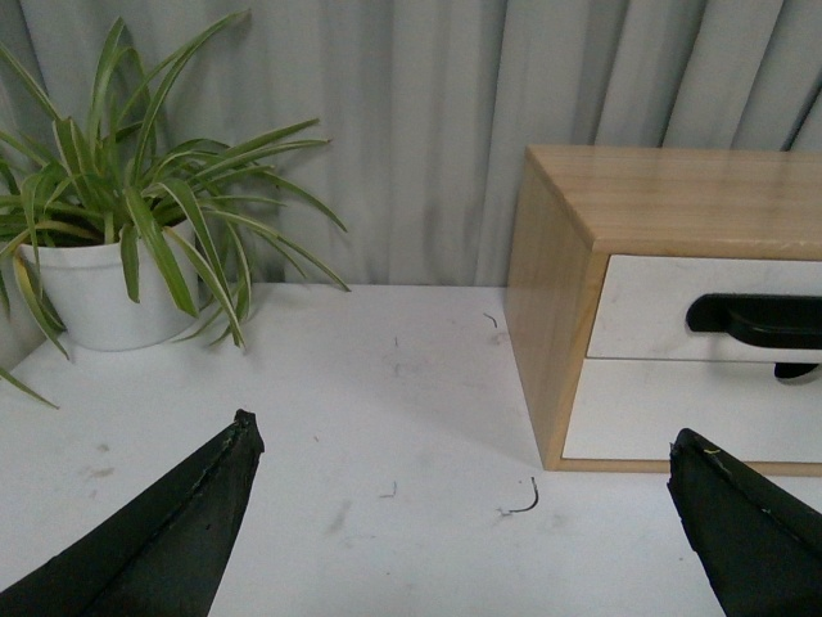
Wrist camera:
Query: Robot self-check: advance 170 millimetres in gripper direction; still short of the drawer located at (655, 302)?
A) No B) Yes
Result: B
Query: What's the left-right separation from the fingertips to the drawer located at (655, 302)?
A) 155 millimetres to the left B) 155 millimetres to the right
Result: B
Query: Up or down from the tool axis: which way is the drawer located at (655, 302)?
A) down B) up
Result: A
